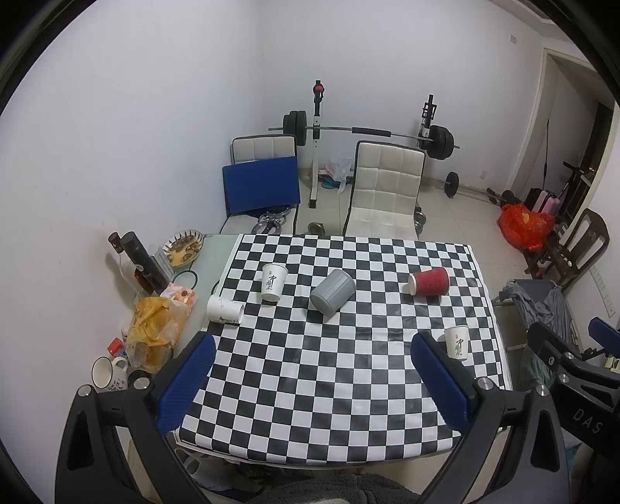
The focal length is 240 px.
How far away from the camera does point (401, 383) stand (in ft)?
1.630

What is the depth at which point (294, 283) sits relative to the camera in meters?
0.695

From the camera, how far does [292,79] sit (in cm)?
165.0

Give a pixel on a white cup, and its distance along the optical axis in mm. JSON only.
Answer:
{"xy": [225, 309], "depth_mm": 572}

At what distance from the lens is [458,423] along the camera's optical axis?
0.062 meters

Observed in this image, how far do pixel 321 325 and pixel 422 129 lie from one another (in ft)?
6.534

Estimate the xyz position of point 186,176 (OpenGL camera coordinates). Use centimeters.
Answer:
(-53.4, 37.0, -86.7)

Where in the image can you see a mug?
(107, 373)

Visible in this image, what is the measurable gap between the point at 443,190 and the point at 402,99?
1177 millimetres

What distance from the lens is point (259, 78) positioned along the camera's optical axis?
149.2 cm

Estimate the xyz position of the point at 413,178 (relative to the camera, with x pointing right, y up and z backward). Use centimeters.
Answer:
(58.4, 48.4, -121.6)

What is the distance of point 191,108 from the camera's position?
76.7 cm

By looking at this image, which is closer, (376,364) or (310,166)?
(376,364)

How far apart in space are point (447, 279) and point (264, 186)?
1.099 m

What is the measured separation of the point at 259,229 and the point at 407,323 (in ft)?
3.108

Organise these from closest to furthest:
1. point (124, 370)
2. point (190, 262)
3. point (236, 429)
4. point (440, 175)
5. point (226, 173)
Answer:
point (236, 429) < point (124, 370) < point (190, 262) < point (226, 173) < point (440, 175)

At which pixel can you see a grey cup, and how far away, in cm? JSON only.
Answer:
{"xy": [332, 296], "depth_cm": 58.1}

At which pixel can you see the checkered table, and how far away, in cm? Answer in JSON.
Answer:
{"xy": [349, 388], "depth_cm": 49.8}

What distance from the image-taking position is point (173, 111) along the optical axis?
65.8cm

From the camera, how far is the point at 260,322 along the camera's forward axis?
613 mm

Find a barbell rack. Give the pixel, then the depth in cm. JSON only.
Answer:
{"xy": [372, 132], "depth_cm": 174.3}

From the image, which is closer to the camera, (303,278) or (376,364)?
(376,364)

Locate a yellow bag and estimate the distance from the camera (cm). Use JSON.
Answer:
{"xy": [155, 330], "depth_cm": 41.1}
